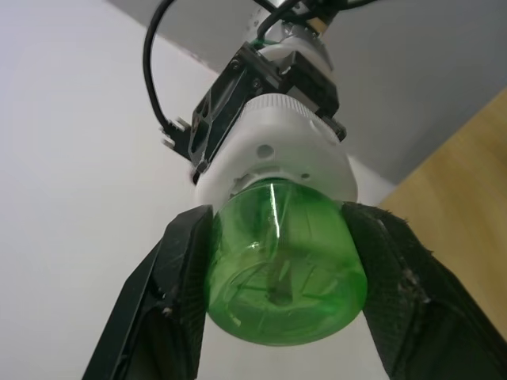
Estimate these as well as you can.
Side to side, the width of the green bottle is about four centimetres.
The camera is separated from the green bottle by seven centimetres.
